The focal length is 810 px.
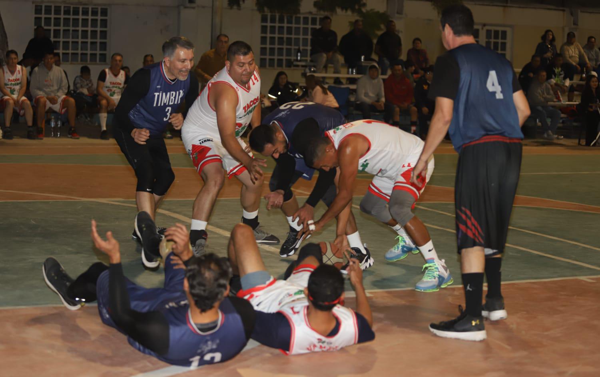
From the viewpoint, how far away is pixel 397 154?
648cm

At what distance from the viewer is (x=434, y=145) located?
16.1 feet

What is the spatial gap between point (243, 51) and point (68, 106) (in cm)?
1078

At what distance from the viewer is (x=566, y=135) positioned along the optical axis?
22328 mm

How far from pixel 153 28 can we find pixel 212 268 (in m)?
20.1

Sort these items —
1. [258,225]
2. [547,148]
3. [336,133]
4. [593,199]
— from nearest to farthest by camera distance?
1. [336,133]
2. [258,225]
3. [593,199]
4. [547,148]

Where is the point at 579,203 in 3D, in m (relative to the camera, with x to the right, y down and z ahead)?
(3.67, 0.19, 10.62)

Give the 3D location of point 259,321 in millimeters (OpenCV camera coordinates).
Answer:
(-226, 746, 4523)

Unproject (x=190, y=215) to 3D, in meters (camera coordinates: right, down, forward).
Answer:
(-1.21, 0.29, 8.88)

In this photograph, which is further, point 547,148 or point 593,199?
point 547,148

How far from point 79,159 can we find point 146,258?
7749mm

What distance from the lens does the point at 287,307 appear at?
15.1 feet

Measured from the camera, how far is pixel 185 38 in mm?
7359

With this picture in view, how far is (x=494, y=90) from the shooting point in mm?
4945

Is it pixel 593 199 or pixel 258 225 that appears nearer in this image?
pixel 258 225

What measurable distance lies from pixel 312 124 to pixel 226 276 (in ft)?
8.90

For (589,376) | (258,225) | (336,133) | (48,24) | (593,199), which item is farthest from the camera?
(48,24)

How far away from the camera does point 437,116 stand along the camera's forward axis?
4.88m

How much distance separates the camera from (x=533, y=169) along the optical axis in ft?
47.1

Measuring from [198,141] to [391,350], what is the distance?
332cm

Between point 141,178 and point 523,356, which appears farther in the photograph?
point 141,178

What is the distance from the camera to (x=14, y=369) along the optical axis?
433cm

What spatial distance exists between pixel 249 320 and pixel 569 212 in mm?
6531
